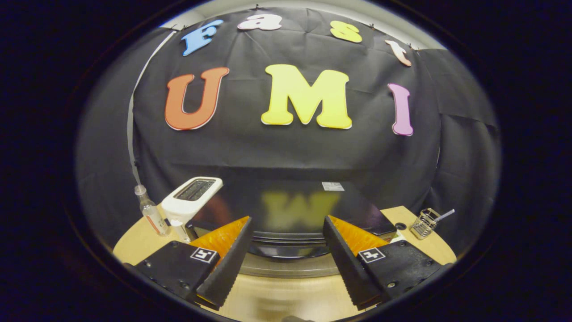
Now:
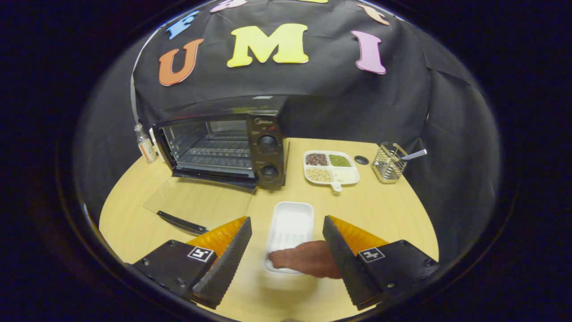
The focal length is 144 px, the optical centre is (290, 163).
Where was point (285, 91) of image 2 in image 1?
[328, 164]
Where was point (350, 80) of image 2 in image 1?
[386, 148]
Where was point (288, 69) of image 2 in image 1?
[331, 136]
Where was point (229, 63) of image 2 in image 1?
[263, 118]
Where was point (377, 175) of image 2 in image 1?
[416, 235]
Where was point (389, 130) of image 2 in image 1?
[408, 189]
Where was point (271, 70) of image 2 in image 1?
[313, 136]
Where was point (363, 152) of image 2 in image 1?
[399, 218]
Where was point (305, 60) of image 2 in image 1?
[349, 125]
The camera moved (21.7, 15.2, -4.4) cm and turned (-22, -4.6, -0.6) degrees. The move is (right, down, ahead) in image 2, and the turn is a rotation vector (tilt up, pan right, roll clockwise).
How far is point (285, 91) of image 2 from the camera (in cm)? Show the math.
Same point in image 1: (328, 164)
Lens distortion: too large to triangulate
Depth: about 55.1 cm
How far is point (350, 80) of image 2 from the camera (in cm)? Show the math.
Same point in image 1: (386, 148)
Lens distortion: too large to triangulate
Depth: about 50.0 cm
